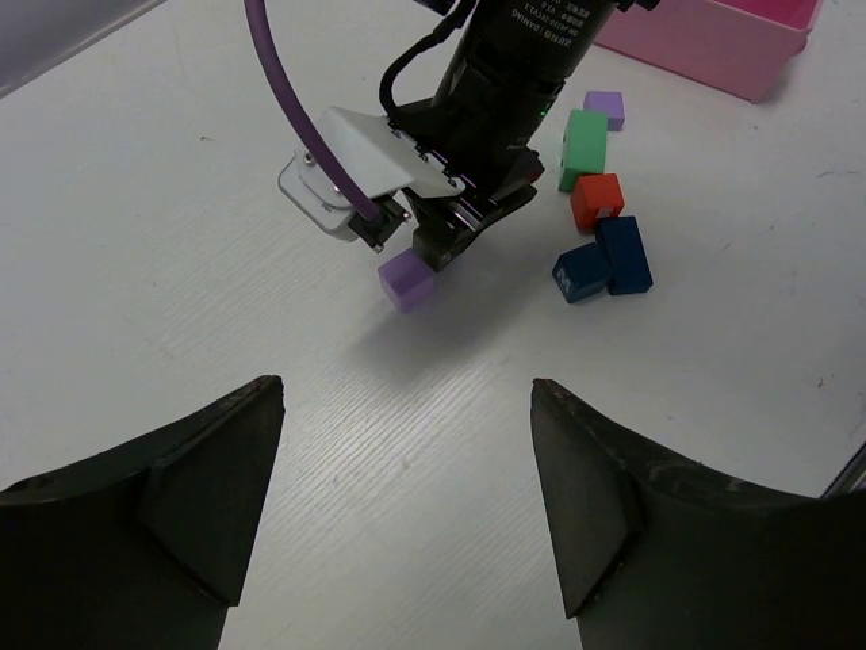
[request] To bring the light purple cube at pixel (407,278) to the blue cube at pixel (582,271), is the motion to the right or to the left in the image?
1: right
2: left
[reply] 1: right
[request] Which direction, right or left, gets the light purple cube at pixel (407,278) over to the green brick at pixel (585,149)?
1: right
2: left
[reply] 1: right
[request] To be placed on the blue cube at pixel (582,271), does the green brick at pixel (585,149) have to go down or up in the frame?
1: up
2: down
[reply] 2: down
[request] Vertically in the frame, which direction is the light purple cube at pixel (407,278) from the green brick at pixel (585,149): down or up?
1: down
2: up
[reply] 1: down
